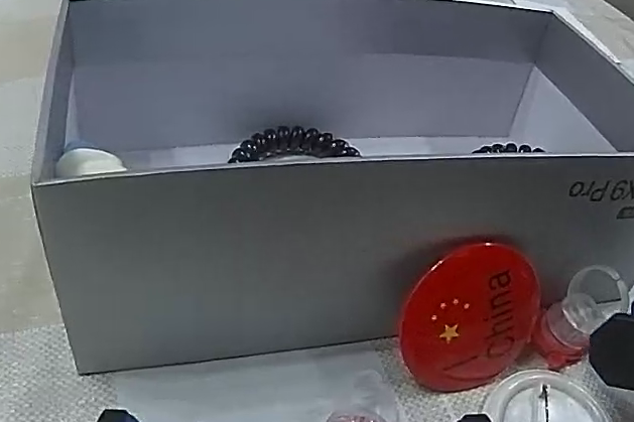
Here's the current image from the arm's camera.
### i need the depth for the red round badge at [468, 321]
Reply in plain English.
The red round badge at [468, 321] sits about 0.154 m away.

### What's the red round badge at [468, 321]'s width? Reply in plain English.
Around 0.042 m across.

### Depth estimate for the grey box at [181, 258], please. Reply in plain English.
Somewhere near 0.131 m.

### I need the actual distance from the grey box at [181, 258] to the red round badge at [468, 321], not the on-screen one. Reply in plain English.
About 0.074 m, straight-line.

